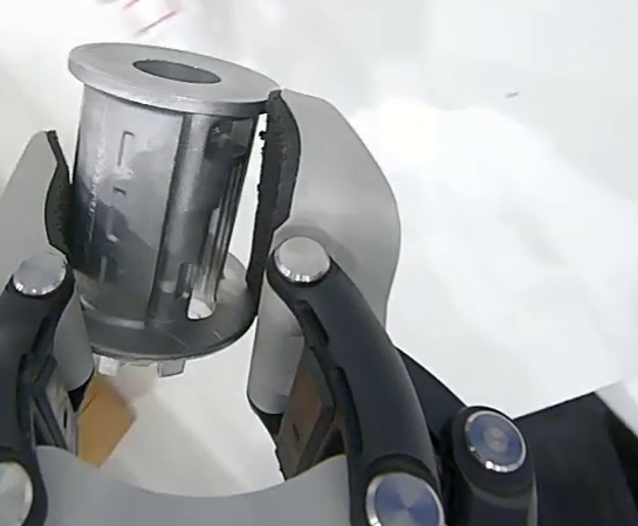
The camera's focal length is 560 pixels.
* **proximity winner the metal spool at (151,227) vs the spot at pixel (61,368):** The spot at pixel (61,368).
* **the spot at pixel (282,140) depth value:** 0.107 m.
* **depth to the spot at pixel (479,66):** 0.178 m.
* **the spot at pixel (541,172) range from camera:** 0.194 m.
